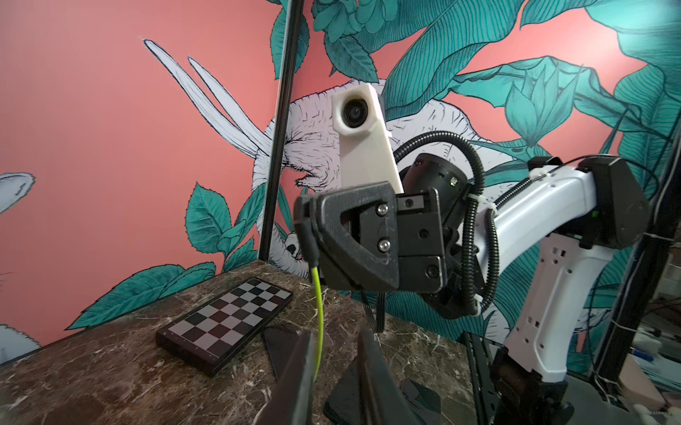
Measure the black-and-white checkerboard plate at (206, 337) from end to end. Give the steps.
Physical size ≈ 26.3 cm
Opposite edges: (180, 357), (263, 281)
Size in the image = √((263 - 180)² + (357 - 281)²) = 113 px
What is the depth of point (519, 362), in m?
0.362
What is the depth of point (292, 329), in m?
0.560
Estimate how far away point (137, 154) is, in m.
0.514
